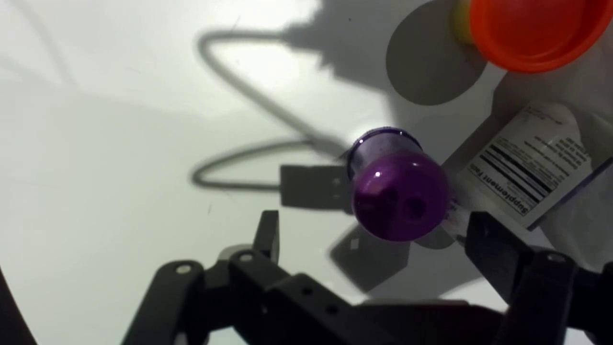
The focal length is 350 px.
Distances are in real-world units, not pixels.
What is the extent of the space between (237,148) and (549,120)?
0.167 metres

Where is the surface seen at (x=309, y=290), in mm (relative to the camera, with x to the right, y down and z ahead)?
(0, 30, 92)

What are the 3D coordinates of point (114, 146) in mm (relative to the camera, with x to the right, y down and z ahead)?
(-125, -18, 226)

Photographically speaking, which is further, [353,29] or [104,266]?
[104,266]

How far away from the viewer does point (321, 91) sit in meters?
0.205

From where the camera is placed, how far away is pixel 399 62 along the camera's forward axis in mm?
196

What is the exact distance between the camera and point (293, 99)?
0.681ft

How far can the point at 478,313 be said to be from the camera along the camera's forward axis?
0.302 ft

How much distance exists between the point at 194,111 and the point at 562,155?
196 mm

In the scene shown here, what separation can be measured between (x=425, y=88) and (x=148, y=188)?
18.6cm

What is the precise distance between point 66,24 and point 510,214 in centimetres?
26.2

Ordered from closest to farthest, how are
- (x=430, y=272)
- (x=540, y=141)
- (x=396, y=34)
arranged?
(x=540, y=141), (x=396, y=34), (x=430, y=272)

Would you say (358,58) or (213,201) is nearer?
(358,58)

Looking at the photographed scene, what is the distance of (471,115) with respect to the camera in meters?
0.204

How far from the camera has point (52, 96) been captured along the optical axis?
0.714 feet

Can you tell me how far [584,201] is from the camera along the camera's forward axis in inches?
8.12

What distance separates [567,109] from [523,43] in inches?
1.86

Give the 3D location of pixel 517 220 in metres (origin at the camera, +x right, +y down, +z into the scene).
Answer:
(0.104, 0.023, 0.174)

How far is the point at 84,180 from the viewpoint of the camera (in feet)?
0.777

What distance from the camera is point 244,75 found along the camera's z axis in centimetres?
20.4

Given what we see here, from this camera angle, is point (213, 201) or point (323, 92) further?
point (213, 201)

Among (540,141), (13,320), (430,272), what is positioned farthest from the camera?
(13,320)

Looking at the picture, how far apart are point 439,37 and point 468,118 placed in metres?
0.049
